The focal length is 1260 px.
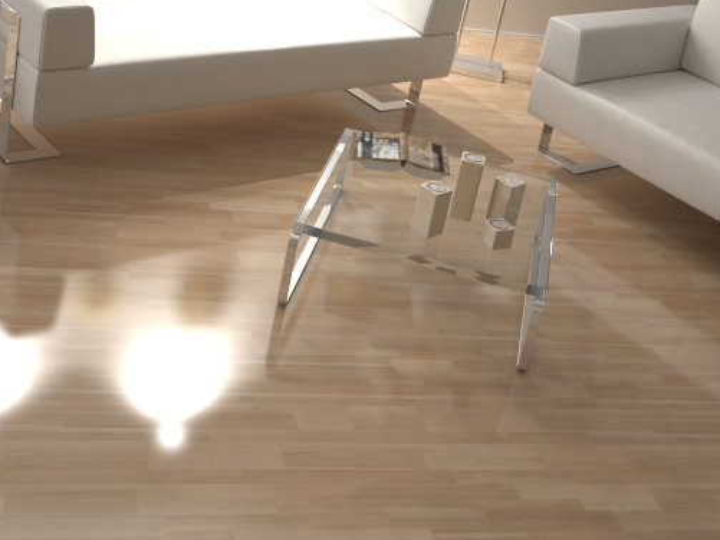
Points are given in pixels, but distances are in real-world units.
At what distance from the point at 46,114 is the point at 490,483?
173 centimetres

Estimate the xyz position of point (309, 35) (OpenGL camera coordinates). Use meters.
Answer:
(-0.18, 0.83, -4.38)

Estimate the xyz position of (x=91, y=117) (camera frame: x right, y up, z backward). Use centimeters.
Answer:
(-84, 47, -389)

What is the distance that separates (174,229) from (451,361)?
0.94 m

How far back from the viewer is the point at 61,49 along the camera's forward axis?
12.1ft

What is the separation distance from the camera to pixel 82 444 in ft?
9.48

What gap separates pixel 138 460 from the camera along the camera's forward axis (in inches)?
113

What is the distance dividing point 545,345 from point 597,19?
58.5 inches

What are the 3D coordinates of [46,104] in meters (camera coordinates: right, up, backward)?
(-0.95, 0.50, -3.76)

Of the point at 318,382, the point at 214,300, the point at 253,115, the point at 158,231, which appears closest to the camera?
the point at 318,382

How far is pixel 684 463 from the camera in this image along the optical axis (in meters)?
3.29

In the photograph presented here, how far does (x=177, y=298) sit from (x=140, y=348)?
27 cm

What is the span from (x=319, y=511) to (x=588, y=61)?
7.34 feet

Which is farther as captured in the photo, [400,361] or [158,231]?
[158,231]

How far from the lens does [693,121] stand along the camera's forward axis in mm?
4331

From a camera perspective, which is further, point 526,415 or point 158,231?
point 158,231

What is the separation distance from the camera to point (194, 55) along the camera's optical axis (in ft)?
13.2

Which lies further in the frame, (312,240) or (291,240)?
(312,240)

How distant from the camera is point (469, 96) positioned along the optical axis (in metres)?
5.26

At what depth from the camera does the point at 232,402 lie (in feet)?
10.3

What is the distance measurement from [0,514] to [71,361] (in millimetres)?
556

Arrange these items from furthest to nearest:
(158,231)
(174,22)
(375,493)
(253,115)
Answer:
1. (253,115)
2. (174,22)
3. (158,231)
4. (375,493)

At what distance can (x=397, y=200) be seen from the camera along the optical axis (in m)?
3.69
